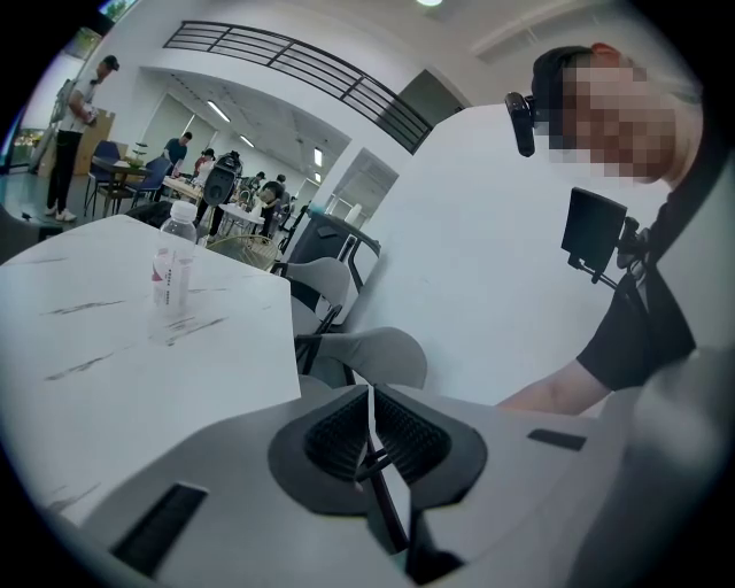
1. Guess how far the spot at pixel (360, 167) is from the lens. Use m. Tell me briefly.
Along the camera's viewing axis, the spot at pixel (360, 167) is 2.95m out.
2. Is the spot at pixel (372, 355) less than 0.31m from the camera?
no
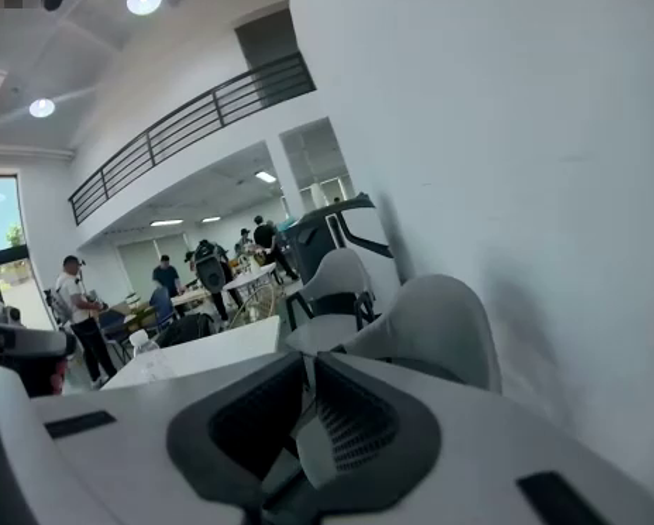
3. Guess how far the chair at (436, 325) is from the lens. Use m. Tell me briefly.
Along the camera's viewing axis, the chair at (436, 325) is 0.54m out.
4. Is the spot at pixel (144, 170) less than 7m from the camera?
yes
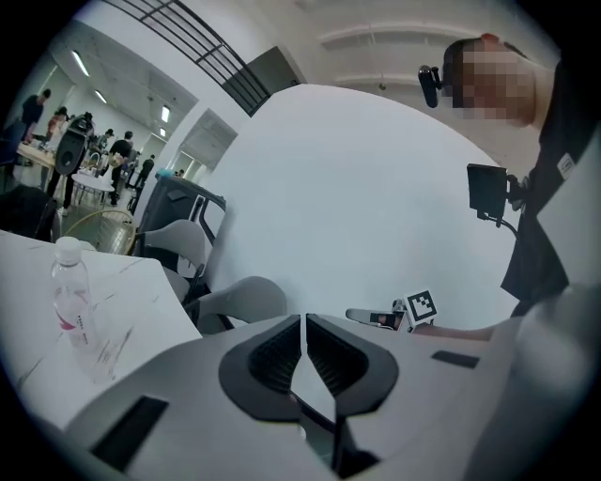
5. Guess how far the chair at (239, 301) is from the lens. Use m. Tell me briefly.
Along the camera's viewing axis, the chair at (239, 301) is 0.68m out.
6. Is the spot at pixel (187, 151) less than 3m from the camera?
no
